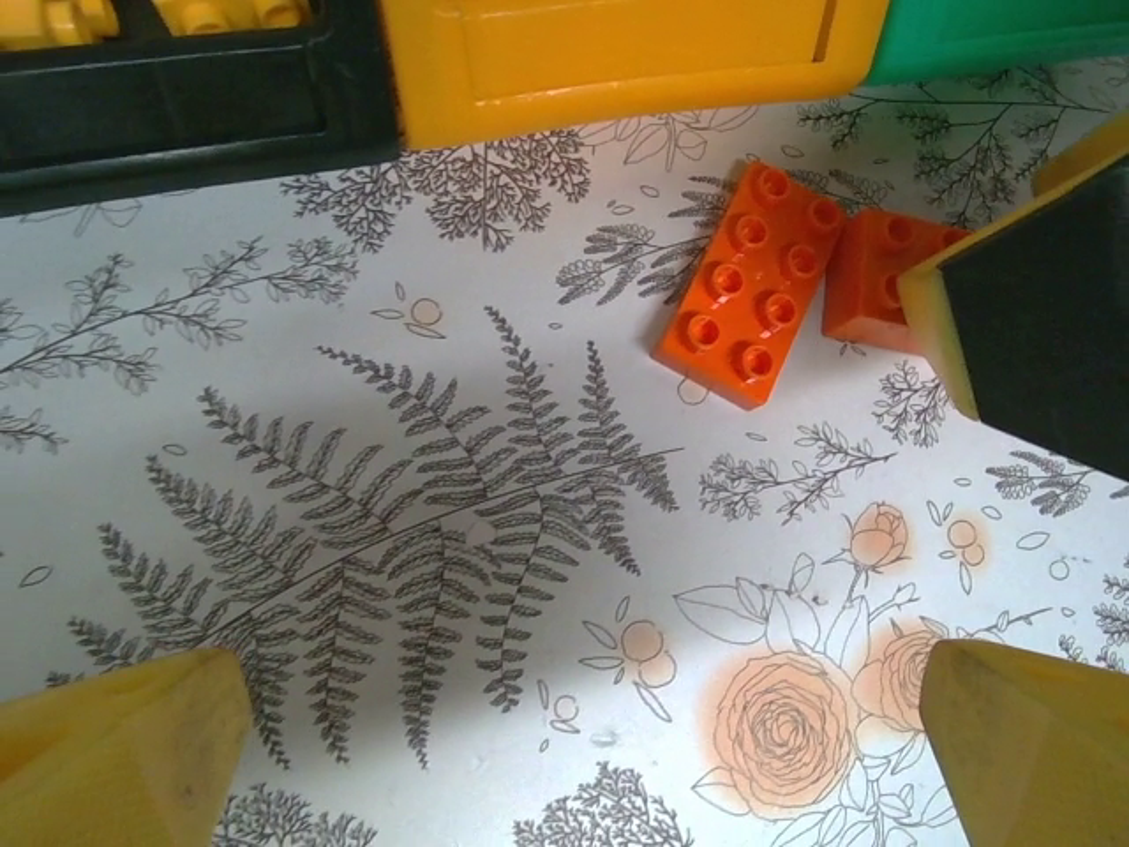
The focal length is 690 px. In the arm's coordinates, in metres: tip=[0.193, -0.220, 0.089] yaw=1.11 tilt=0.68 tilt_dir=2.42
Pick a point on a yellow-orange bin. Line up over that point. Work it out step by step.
Yellow-orange bin: at (600, 62)
Spot straight below the gripper: (518, 628)
Error right in the picture ≈ 0.014 m
Error up in the picture ≈ 0.127 m
Picture right, in the arm's axes = (cos(yaw), sin(yaw)) = (cos(1.11), sin(1.11)) = (0.445, 0.896)
Picture up, in the arm's axes = (-sin(yaw), cos(yaw)) = (-0.896, 0.445)
Move = error right × picture right + error up × picture up = 0.014 × (0.445, 0.896) + 0.127 × (-0.896, 0.445) = (-0.108, 0.069) m
Target = tip + move = (0.193, -0.220) + (-0.108, 0.069) = (0.085, -0.151) m
Length of the move = √((-0.108)² + 0.069²) = 0.128 m
Lined up before moving (within 0.02 m)? 0.128 ≥ 0.02, so no
